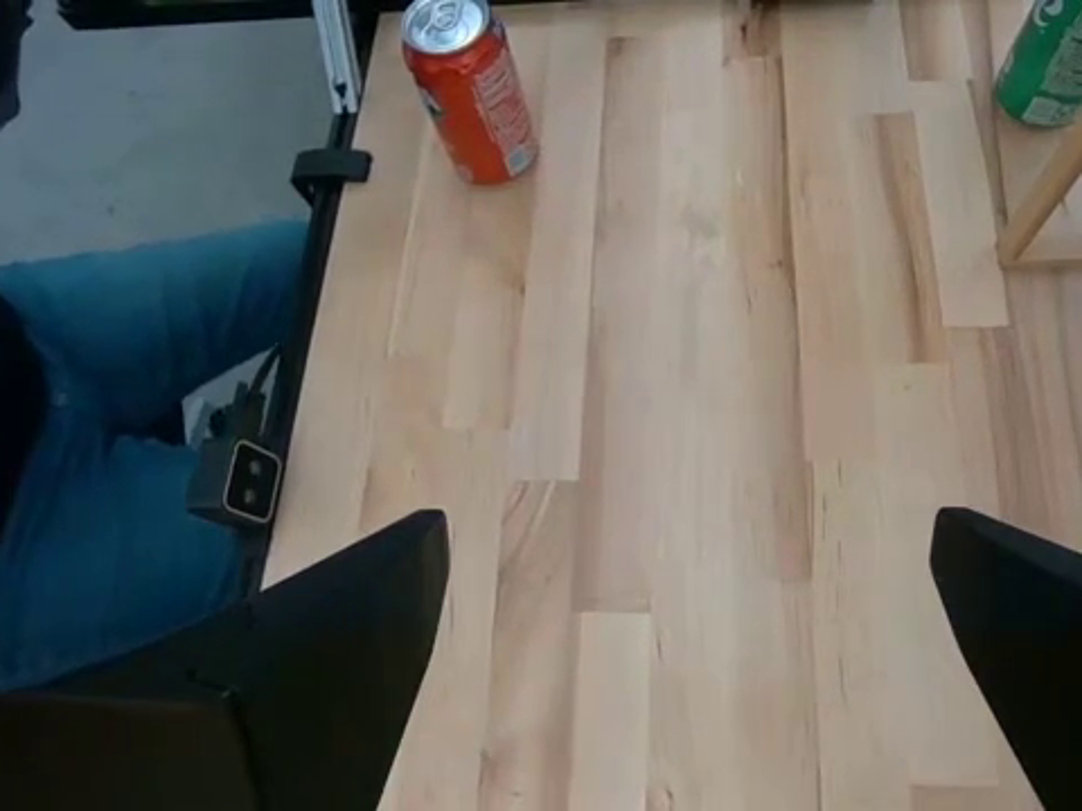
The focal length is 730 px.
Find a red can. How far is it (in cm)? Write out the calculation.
Pixel: (458, 48)
Edges: (425, 103), (515, 73)
Apparent size = √((515 - 425)² + (103 - 73)²) = 95 px
Physical size ≈ 6.1 cm
Depth = focal length · physical size / apparent size = 730 · 6.1 / 95 = 46.9 cm
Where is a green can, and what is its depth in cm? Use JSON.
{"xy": [1074, 34], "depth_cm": 45.1}
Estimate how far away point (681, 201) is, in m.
0.525
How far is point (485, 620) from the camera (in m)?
0.433
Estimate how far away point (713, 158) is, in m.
0.536
